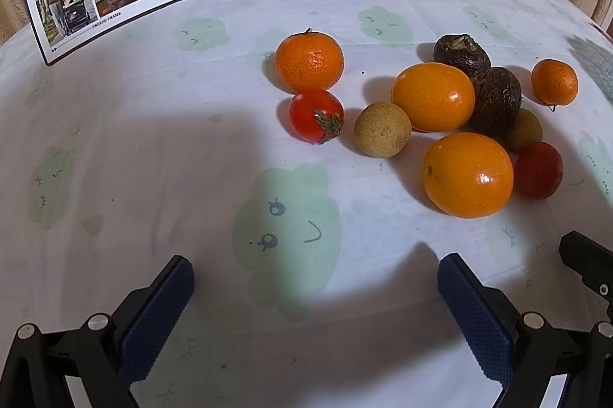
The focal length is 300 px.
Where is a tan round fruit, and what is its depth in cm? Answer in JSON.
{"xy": [382, 128], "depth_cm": 13.0}
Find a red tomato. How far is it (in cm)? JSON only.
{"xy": [314, 110], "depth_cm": 13.5}
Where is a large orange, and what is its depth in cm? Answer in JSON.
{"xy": [466, 170], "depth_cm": 10.7}
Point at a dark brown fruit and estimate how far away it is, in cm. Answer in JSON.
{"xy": [459, 51], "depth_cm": 17.3}
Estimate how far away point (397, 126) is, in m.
0.13
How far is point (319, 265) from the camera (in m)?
0.12
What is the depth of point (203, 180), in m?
0.14
